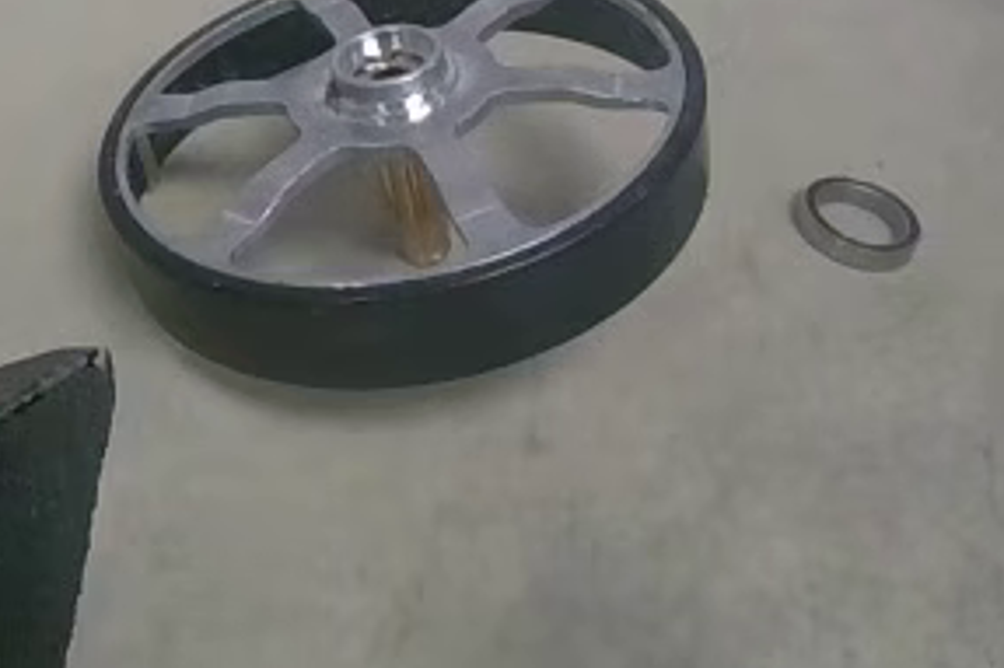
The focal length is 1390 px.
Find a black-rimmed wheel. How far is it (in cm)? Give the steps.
Pixel: (372, 57)
Opposite edges: (105, 208), (705, 133)
Apparent span = sqrt((705 - 105)^2 + (208 - 133)^2) = 605 px
True span ≈ 7.8 cm
Depth = focal length * true span / apparent span = 1390 * 7.8 / 605 = 17.9 cm
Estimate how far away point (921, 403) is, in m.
0.194
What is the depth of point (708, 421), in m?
0.188
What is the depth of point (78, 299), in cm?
19.6
